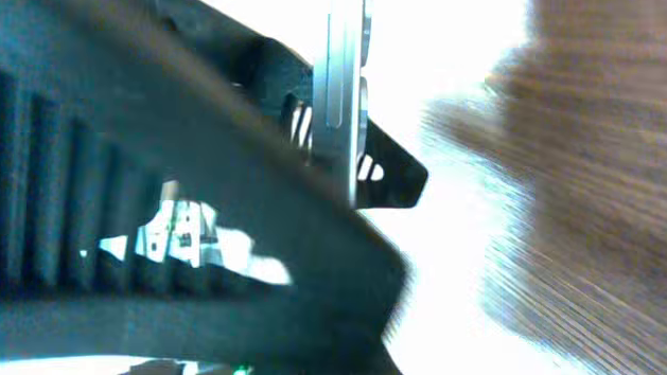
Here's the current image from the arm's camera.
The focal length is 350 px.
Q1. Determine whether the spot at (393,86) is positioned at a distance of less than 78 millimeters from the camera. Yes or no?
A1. No.

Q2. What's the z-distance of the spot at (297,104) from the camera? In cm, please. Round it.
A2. 13 centimeters.

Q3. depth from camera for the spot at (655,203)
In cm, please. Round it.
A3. 8 centimeters.

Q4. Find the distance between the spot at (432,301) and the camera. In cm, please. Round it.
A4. 15 centimeters.

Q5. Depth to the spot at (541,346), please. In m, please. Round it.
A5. 0.11 meters.

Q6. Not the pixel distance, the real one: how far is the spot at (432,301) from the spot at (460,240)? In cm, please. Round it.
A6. 3 centimeters.

